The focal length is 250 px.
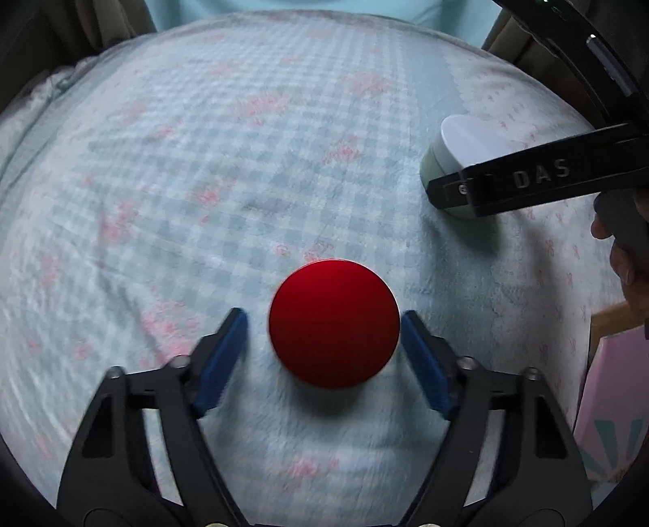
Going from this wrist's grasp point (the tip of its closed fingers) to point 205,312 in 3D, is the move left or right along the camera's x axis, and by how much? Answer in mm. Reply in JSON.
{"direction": "left", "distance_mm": 66}

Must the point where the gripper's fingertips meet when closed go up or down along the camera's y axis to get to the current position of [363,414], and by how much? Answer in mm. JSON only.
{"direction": "down", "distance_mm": 52}

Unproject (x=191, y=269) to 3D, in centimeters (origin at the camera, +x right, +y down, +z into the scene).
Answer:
(-8.0, 1.2, 13.3)

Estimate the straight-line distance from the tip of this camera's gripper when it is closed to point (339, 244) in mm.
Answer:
41

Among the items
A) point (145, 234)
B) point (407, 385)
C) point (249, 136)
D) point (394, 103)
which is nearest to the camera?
point (407, 385)

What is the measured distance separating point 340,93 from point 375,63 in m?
0.093

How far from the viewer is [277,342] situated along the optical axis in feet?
0.294

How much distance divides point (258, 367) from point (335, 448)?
2.41 inches

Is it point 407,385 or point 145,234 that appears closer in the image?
point 407,385

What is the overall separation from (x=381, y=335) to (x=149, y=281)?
5.44 inches

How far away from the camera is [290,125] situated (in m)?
0.180

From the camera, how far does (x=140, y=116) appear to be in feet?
0.618

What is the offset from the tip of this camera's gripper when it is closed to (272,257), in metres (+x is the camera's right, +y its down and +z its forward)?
(-0.030, -0.030, 0.009)

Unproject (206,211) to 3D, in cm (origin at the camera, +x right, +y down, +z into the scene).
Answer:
(-7.7, -2.4, 14.8)

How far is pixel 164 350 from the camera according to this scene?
0.113 m

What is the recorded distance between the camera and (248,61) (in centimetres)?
22.7

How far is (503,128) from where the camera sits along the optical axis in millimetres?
205

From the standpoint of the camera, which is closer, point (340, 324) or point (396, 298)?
point (340, 324)

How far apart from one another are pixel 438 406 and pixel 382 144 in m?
0.174

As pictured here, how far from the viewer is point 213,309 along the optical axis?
126mm

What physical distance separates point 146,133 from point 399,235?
243 millimetres

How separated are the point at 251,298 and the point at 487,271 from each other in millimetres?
151

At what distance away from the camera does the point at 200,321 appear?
0.122 meters

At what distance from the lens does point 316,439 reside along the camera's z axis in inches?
4.02

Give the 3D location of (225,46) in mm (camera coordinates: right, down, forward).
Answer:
(-146, -295, 252)

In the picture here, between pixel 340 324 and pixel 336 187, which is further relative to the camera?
pixel 336 187

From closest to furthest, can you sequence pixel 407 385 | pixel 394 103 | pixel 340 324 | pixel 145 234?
pixel 340 324, pixel 407 385, pixel 145 234, pixel 394 103
